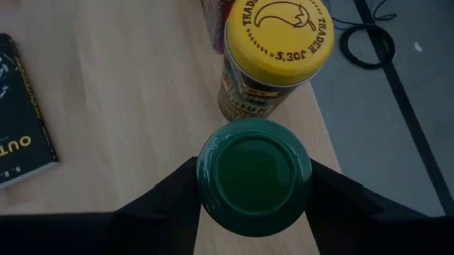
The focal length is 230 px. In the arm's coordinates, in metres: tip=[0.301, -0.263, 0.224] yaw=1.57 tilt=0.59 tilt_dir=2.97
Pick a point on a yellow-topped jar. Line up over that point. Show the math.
Yellow-topped jar: at (276, 52)
Spot straight below the gripper: (250, 168)
Offset right in the picture ≈ 0.006 m
Offset up in the picture ≈ 0.046 m
Picture right, in the arm's axes = (cos(yaw), sin(yaw)) = (cos(1.57), sin(1.57)) = (0.001, 1.000)
Picture up, in the arm's axes = (-sin(yaw), cos(yaw)) = (-1.000, 0.001)
Move = offset right × picture right + offset up × picture up = 0.006 × (0.001, 1.000) + 0.046 × (-1.000, 0.001) = (-0.046, 0.006) m
Target = tip + move = (0.301, -0.263) + (-0.046, 0.006) = (0.255, -0.257) m
Length of the move = √((-0.046)² + 0.006²) = 0.046 m
Already lined up (within 0.02 m)? 0.046 ≥ 0.02, so no
